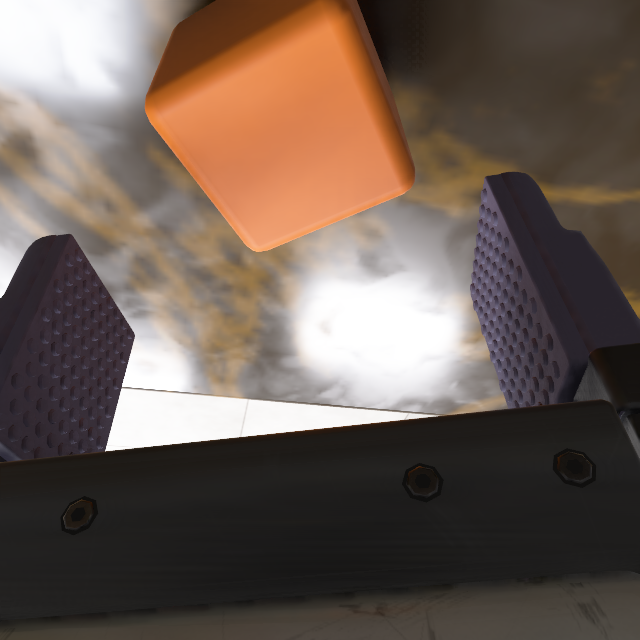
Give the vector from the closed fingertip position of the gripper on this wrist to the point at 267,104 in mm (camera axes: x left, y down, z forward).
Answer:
(3, -32, -20)

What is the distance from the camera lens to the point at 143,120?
0.163 m

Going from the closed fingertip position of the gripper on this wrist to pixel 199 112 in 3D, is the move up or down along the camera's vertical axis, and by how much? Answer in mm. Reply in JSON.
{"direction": "up", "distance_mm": 31}

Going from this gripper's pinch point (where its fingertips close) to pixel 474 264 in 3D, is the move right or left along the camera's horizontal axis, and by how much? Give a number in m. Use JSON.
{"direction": "right", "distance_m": 0.047}

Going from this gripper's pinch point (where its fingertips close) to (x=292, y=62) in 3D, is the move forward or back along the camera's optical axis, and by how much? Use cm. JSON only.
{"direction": "back", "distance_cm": 2.7}

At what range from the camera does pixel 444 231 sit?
0.661ft

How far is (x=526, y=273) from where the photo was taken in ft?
0.305

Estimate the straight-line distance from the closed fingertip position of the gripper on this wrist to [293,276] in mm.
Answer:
86

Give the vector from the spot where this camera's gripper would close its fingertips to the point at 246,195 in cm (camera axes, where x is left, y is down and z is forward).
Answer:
(1.0, -1.7, -0.4)

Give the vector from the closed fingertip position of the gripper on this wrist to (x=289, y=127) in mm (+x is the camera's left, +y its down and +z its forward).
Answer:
(-2, -29, -16)

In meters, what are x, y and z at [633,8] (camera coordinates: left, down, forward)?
(-0.088, -0.088, 0.145)

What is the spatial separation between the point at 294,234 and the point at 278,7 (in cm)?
5.2

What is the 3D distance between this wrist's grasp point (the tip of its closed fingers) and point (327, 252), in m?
0.079

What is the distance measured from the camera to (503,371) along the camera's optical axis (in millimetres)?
114

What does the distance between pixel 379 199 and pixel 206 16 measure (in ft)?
0.207

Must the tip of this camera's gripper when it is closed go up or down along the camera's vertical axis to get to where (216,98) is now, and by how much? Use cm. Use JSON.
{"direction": "up", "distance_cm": 3.3}

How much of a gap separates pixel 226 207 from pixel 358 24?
0.051 m

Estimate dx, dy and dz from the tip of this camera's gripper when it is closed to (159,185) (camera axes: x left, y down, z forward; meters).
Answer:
(0.048, -0.033, 0.050)

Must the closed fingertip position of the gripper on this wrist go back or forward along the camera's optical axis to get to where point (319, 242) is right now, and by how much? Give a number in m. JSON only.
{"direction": "forward", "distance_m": 0.073}

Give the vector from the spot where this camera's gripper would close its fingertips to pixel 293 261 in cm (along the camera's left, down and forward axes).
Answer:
(0.2, -1.0, 7.9)
